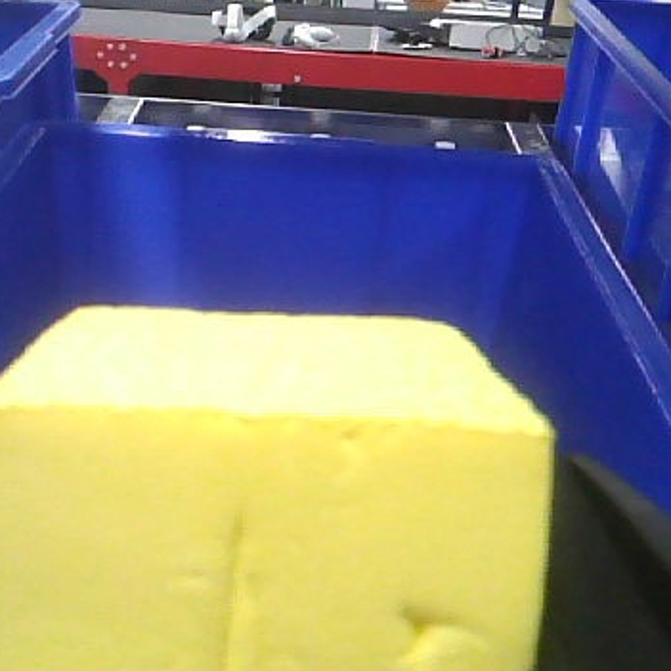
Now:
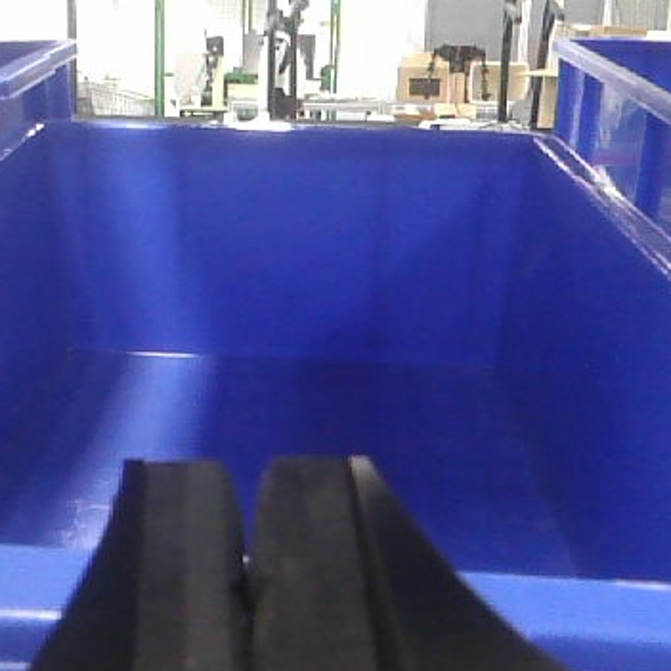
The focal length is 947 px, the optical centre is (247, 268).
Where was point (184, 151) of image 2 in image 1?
[186, 160]
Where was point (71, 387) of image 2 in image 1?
hidden
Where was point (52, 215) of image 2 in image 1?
[53, 217]
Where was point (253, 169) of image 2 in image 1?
[254, 178]
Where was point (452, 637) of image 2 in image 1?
on the gripper
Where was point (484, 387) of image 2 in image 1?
hidden
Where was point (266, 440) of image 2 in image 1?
hidden
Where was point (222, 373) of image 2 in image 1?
hidden
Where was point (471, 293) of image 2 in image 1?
[464, 305]
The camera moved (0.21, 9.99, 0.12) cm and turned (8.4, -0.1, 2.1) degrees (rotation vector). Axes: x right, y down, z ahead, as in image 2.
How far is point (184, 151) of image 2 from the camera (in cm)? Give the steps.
Same point in image 1: (186, 160)
Lens distortion: small
Corrected for the turn = (186, 160) rotated by (-8.4, 0.1, -2.1) degrees = (187, 302)
Parallax in y = 302 - 151 = 151 px
Pixels from centre = 302 - 268 = 34 px
Depth = (focal length * move down - pixels from centre * move ahead) / parallax = (947 * 9.99 - 34 * 0.12) / 151 = (9460.53 - 4.08) / 151 = 9456.45 / 151 = 62.6 cm
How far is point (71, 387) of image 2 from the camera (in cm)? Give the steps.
Same point in image 1: hidden, so can't triangulate
Depth by eye ~ 62.4 cm
